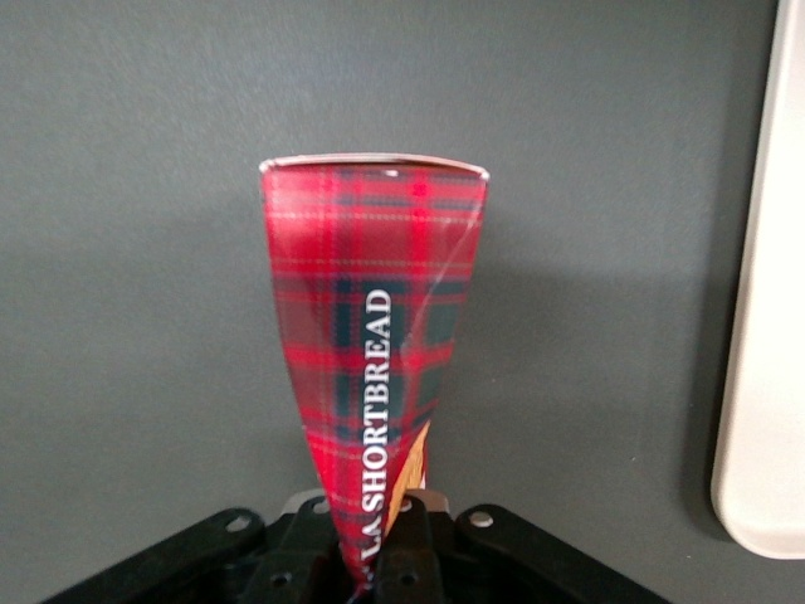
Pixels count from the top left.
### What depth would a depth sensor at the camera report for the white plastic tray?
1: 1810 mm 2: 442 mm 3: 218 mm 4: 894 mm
3

